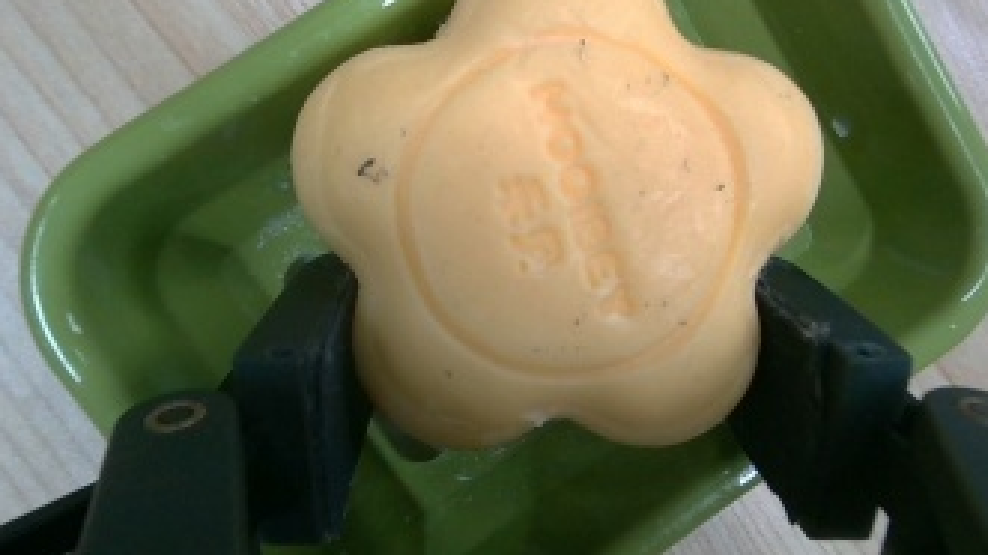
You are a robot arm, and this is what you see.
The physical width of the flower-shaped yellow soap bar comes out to 5.5 centimeters.
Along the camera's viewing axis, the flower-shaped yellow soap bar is 6.0 centimeters out.
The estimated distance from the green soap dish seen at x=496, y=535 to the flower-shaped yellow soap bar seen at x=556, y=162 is 7.0 centimeters.
